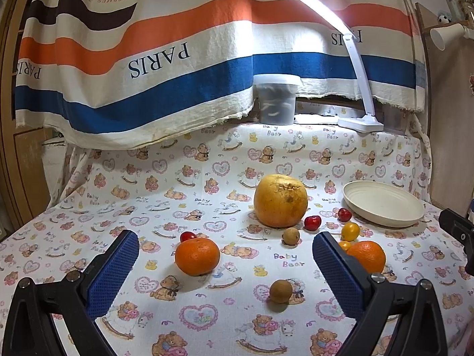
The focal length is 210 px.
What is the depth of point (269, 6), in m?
0.36
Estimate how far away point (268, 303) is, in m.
0.17
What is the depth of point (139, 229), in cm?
30.0
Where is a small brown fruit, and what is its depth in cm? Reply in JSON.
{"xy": [281, 291], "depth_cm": 16.5}
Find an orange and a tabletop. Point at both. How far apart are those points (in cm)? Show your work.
Orange: pixel (197, 256), depth ≈ 19.8 cm
Tabletop: pixel (212, 344), depth ≈ 12.7 cm
Offset in the image plane ≈ 6.0 cm
Depth offset = 19.8 − 12.7 = 7.1 cm
Distance = √(offset in the image plane² + depth offset²) = √(6.0² + 7.1²) = 9.3 cm
